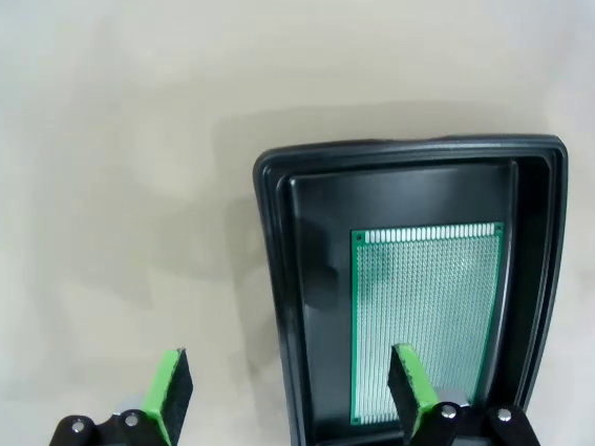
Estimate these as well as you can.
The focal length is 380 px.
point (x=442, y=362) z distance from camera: 19 cm
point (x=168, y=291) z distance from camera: 18 cm
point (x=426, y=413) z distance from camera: 10 cm
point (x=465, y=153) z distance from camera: 14 cm
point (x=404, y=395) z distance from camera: 12 cm
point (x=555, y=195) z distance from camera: 14 cm
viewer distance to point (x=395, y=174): 17 cm
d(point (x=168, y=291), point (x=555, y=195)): 19 cm
